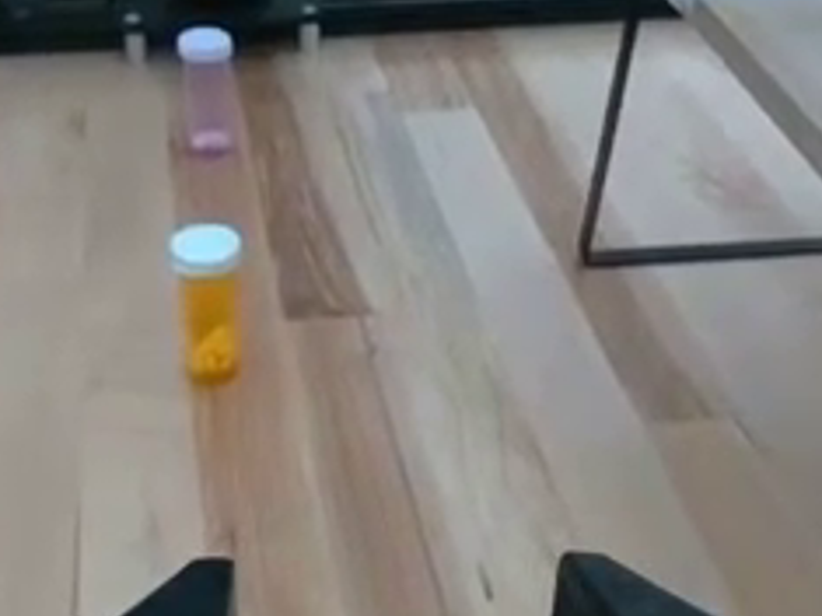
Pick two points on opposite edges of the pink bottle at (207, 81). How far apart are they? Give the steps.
Actual size ~ 6.6 cm
Edge pixels: (202, 28), (214, 153)
Apparent size = sqrt((214 - 202)**2 + (153 - 28)**2) = 126 px
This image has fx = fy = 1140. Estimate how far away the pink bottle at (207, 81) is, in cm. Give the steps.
Depth = focal length * actual size / apparent size = 1140 * 6.6 / 126 = 59.7 cm
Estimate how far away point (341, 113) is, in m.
0.644
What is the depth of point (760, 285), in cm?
51.8
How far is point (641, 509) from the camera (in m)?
0.414
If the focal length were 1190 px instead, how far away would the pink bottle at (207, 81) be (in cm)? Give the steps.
Depth = focal length * actual size / apparent size = 1190 * 6.6 / 126 = 62.3 cm
